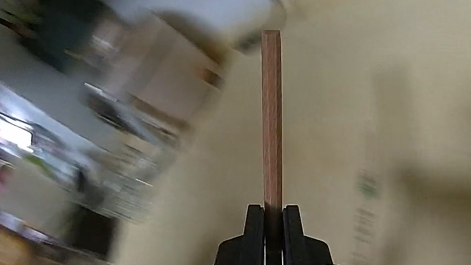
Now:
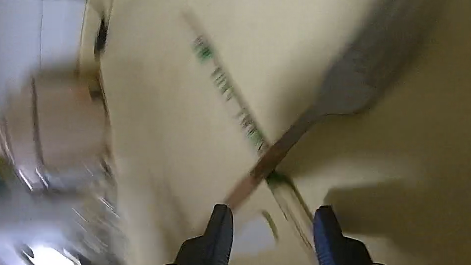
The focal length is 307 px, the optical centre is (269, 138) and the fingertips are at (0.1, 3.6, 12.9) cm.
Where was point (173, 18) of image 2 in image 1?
[359, 120]
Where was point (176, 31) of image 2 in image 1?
[353, 130]
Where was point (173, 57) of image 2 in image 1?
[335, 143]
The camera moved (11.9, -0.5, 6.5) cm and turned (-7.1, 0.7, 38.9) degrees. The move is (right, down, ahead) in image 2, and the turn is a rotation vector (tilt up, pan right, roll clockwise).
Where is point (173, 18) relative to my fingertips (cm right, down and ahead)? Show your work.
In image 1: (359, 120)
Lens distortion: too large to triangulate
Depth ~ 22.4 cm
Right of the camera ~ -7.7 cm
Down from the camera ~ -9.6 cm
From the fingertips = (right, down, depth) - fingertips = (-7.7, -9.6, 22.4) - (0.1, 3.6, 12.9) = (-7.8, -13.2, 9.5) cm
Would closing now pinch that exact spot? no
